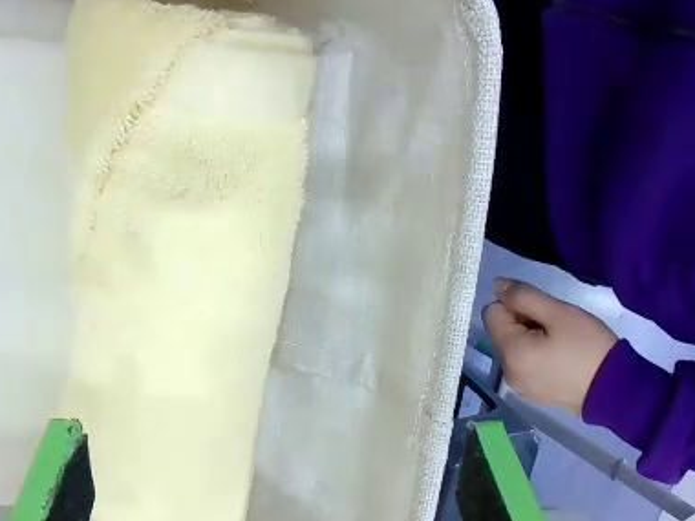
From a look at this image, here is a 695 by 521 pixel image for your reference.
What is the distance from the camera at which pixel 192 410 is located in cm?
20.8

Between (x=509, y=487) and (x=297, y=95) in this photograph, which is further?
(x=297, y=95)

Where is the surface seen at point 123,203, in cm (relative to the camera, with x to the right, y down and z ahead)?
(-6.2, -1.6, 17.4)

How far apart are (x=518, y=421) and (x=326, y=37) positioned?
145.3 cm

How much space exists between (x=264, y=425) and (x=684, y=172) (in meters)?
0.269

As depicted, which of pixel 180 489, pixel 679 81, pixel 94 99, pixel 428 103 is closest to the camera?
pixel 94 99

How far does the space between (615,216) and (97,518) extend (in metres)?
0.332

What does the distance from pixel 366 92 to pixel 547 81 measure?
25.2 centimetres

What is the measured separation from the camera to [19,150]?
8.53 inches

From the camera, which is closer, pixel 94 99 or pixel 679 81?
pixel 94 99

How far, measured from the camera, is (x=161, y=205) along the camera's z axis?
6.94 inches

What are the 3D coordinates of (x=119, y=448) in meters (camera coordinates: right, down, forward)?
(-0.075, 0.063, 0.204)

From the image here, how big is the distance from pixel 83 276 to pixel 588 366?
1.256 ft

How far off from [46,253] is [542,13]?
0.349m

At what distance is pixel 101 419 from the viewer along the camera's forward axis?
0.662 ft

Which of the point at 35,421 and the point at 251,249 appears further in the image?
the point at 35,421

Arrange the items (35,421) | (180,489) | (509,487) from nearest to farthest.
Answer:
(509,487)
(180,489)
(35,421)

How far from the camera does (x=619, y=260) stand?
39.7cm

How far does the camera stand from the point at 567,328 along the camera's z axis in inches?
18.53

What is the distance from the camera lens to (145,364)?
0.637ft

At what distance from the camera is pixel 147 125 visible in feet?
0.547

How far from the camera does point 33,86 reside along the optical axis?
0.700 ft

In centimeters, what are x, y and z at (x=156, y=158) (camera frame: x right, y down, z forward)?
(-5.1, -2.8, 17.1)
